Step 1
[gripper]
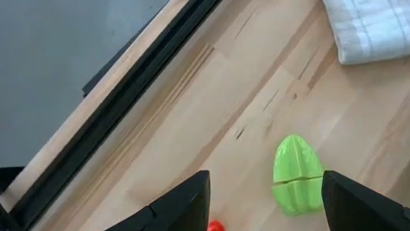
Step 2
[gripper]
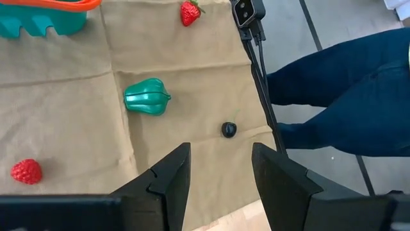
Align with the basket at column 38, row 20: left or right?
The answer is left.
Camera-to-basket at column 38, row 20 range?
That's 22.1 cm.
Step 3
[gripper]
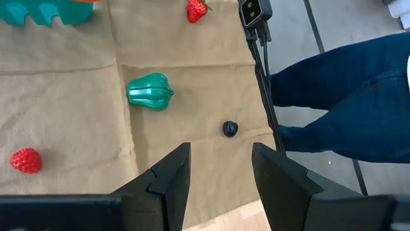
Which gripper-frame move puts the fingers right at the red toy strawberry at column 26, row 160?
Should be 19.5 cm left, 5.8 cm down and 8.6 cm forward.
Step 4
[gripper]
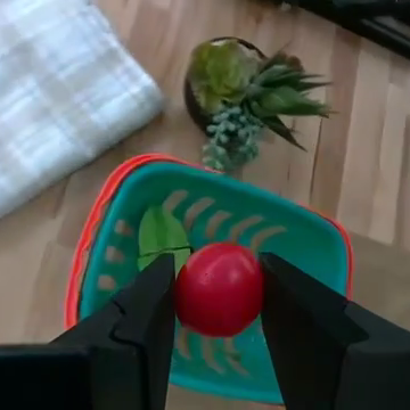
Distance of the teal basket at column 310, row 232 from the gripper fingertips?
Estimated at 26.2 cm.
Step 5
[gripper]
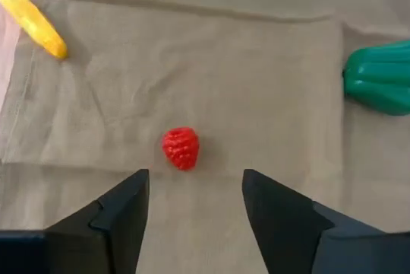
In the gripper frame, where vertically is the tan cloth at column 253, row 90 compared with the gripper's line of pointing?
Shift 2.8 cm up to line up.
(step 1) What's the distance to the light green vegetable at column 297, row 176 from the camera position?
It's roughly 26.1 cm from the lens.
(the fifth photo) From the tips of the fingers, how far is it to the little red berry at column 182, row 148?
Close to 4.2 cm.
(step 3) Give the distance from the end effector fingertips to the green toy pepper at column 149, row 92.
Estimated at 18.0 cm.
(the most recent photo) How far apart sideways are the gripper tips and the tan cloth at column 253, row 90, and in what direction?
4.2 cm right to line up with the tan cloth at column 253, row 90.
